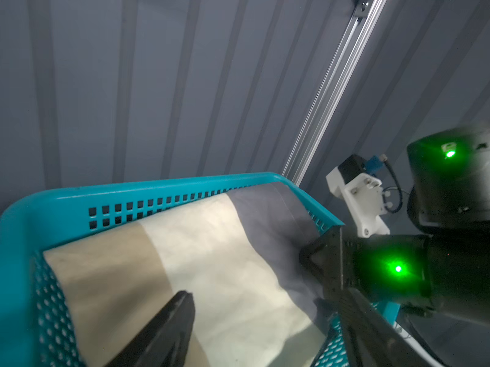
Under 0.3 metres from my fingertips to the teal basket @ (x=54, y=217)?
A. Yes B. No
A
